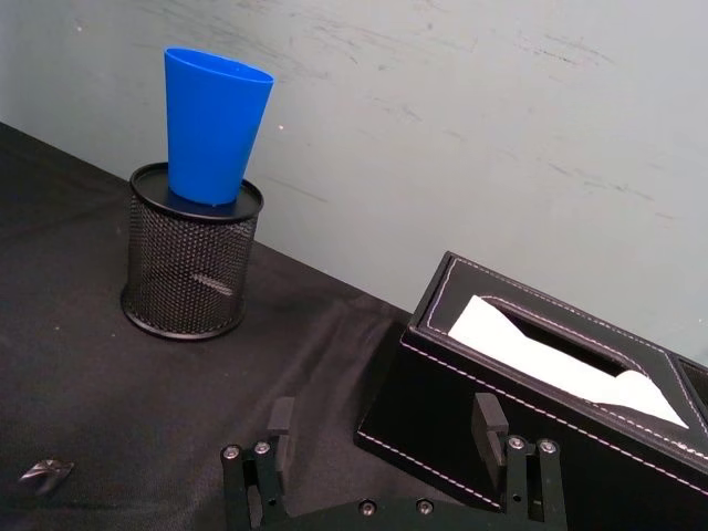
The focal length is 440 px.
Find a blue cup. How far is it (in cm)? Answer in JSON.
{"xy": [217, 94], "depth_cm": 23.6}
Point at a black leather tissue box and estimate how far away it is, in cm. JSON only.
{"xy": [633, 465], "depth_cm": 21.0}
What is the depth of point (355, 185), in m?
0.712
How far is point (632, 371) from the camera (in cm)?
26.5
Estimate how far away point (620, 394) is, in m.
0.236
